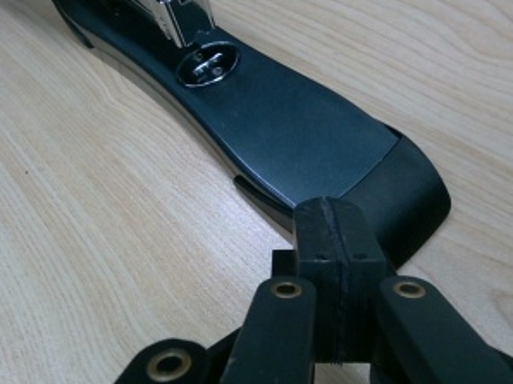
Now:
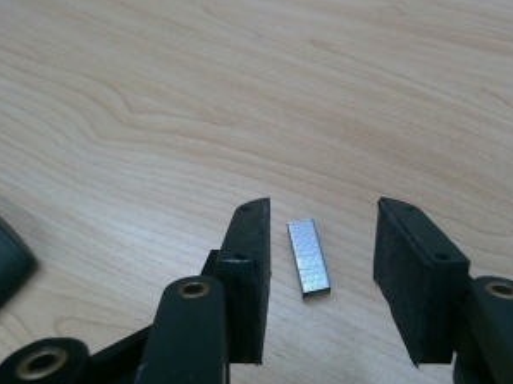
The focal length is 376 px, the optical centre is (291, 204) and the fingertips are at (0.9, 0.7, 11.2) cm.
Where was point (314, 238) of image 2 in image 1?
out of view
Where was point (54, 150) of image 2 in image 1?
[418, 62]
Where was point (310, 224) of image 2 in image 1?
out of view
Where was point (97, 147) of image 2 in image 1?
[480, 64]
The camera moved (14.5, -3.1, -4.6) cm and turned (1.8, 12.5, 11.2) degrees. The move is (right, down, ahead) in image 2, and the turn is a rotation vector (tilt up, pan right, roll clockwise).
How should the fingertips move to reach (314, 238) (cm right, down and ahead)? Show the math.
Same point in image 1: out of view, so can't triangulate
Depth ≈ 16.9 cm
Right of the camera = (x - centre x) × depth / focal length = (314 - 291) × 16.9 / 376 = 1.0 cm
Down from the camera = (y - centre y) × depth / focal length = (238 - 204) × 16.9 / 376 = 1.5 cm
From the fingertips = (right, down, depth) - fingertips = (1.0, 1.5, 16.9) - (0.9, 0.7, 11.2) = (0.1, 0.8, 5.7) cm
If I closed now, would that point be between the fingertips? no
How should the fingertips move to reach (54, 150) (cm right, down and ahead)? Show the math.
Same point in image 1: (418, 62)
Lens distortion: small
With the camera's turn undone = (418, 62) rotated by (-1.8, -12.5, -11.2) degrees = (304, 68)
Shift in x = 304 - 54 = 250 px
Pixels from centre = 304 - 291 = 13 px
Depth = (focal length × move right - pixels from centre × move ahead) / shift = (376 × 14.5 - 13 × (-4.6)) / 250 = (5452 - (-59.8)) / 250 = 5511.8 / 250 = 22.0 cm
Right of the camera ≈ -14.1 cm
Down from the camera ≈ -3.2 cm
From the fingertips = (right, down, depth) - fingertips = (-14.1, -3.2, 22.0) - (0.9, 0.7, 11.2) = (-15.0, -3.9, 10.8) cm
If I closed now, would that point be between the fingertips? no
